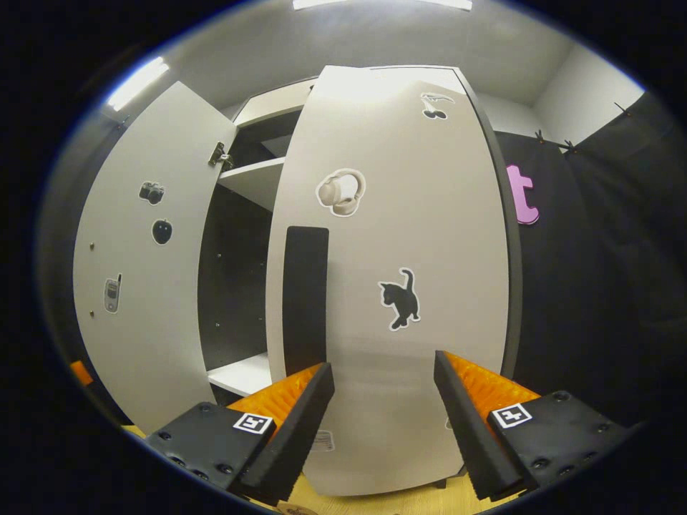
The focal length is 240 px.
<question>How far into the scene is point <405, 115>, counting from the camera?</question>
<answer>0.261 metres</answer>
<question>Is point <559, 287> farther from the camera than point <393, 283>, or is it the other way around?</question>
<answer>Point <559, 287></answer>
<question>Estimate the distance from the camera to point <237, 259>.</question>
<answer>0.498 metres</answer>
<question>Checking: how far is point <388, 290> from my camera right now?</question>
<answer>0.227 metres</answer>
<question>Range to point <415, 302>?</question>
<answer>0.221 metres</answer>
